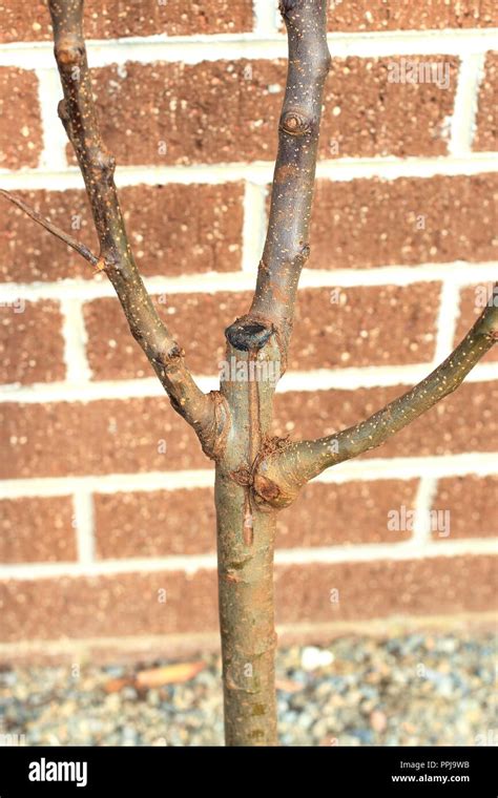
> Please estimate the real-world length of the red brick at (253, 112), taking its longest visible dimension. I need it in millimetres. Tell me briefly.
around 203 mm
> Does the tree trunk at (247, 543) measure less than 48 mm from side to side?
yes
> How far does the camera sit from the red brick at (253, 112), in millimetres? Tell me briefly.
About 823 mm from the camera.
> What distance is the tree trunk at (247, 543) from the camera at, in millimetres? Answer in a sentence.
It's 698 mm away.
